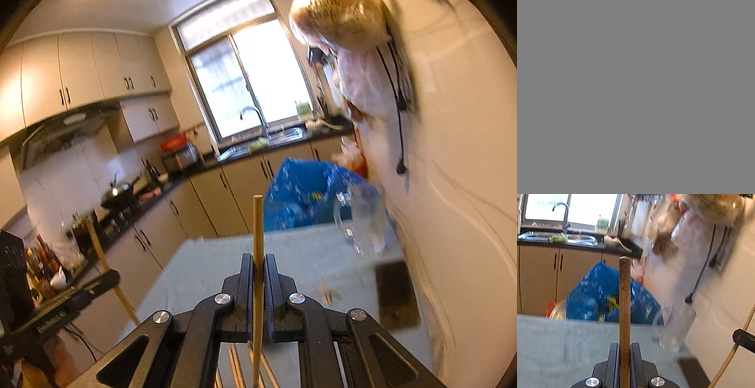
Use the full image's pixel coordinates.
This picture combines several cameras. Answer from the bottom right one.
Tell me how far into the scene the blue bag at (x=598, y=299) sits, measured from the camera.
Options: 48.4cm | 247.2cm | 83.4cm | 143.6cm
83.4cm
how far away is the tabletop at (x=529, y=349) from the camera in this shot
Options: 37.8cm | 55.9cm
37.8cm
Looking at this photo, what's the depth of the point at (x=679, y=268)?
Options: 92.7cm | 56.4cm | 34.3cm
92.7cm
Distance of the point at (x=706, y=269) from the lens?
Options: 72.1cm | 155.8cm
72.1cm
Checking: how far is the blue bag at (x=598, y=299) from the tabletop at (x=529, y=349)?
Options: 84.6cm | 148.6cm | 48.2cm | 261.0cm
48.2cm
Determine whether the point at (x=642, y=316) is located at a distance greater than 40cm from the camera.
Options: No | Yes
Yes
